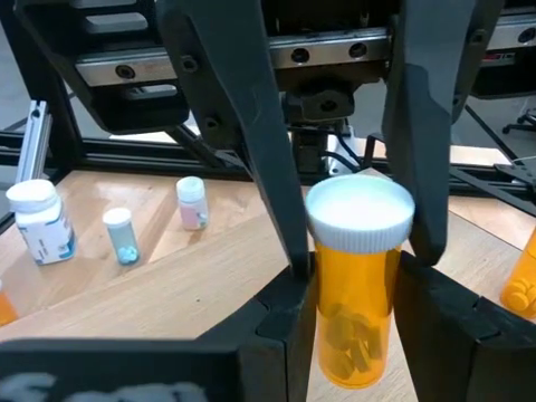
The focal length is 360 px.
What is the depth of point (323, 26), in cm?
12.2
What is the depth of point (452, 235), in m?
0.25
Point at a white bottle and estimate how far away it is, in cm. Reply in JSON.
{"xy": [42, 222], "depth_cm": 36.3}
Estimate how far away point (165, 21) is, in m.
0.10
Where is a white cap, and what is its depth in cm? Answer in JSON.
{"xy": [357, 204], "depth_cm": 8.6}
